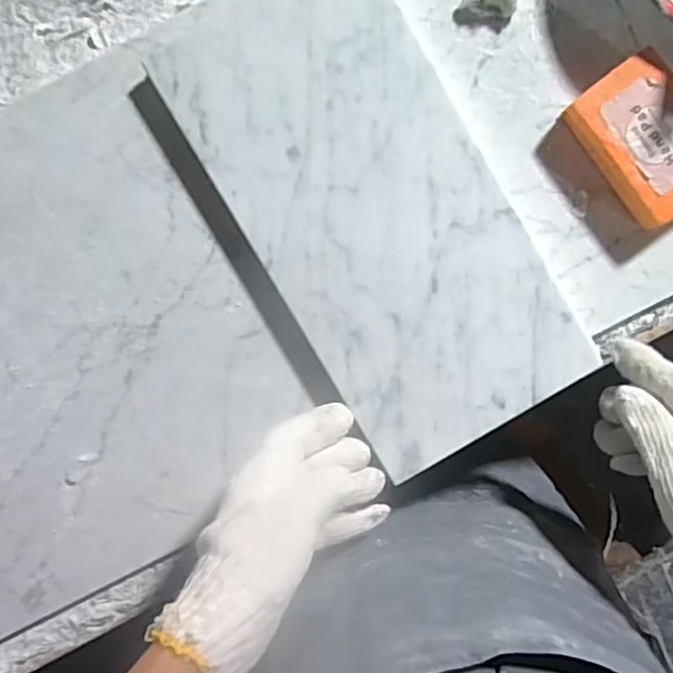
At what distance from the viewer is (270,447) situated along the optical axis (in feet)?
1.235

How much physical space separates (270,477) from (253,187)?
0.175 m

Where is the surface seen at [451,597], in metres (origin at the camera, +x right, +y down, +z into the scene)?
(0.061, 0.137, 0.336)

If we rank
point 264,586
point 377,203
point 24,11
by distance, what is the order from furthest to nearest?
point 24,11 → point 377,203 → point 264,586

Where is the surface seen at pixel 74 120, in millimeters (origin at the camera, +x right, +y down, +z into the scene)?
(-166, -138, 425)

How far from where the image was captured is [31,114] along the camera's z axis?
0.428 metres

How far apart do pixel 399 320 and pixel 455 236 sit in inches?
2.47

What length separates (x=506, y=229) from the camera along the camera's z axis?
0.391 m

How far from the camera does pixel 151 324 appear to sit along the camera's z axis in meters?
0.433

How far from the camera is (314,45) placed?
392 mm

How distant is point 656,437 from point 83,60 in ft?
1.391

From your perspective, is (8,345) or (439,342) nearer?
(439,342)

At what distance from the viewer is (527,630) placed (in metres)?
0.303

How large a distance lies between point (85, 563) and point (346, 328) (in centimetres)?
23.9

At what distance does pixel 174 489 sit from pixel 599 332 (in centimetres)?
29.9

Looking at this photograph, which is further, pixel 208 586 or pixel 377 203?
pixel 377 203

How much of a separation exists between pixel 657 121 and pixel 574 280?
0.349ft

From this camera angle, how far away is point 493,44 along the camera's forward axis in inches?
15.86

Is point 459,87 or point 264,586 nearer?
point 264,586

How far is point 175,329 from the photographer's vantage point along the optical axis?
0.433 metres

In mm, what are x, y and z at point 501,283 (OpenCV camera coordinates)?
(103, -33, 394)

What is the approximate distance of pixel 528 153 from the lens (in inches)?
15.95

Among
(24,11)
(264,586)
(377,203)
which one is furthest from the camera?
(24,11)
